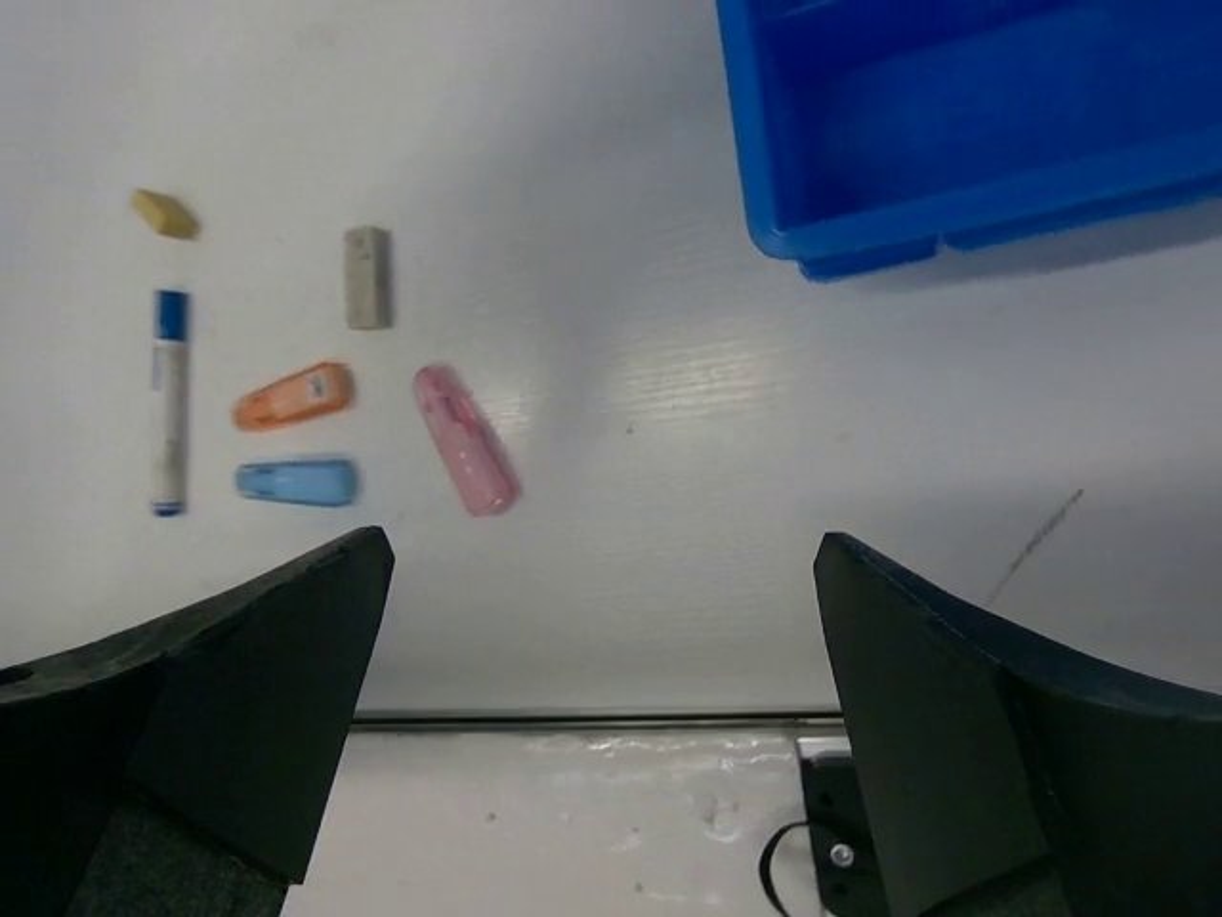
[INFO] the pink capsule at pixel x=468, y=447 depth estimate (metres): 0.393
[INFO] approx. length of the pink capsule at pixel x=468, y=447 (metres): 0.086
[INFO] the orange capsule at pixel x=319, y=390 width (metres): 0.027
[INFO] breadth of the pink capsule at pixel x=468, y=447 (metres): 0.029
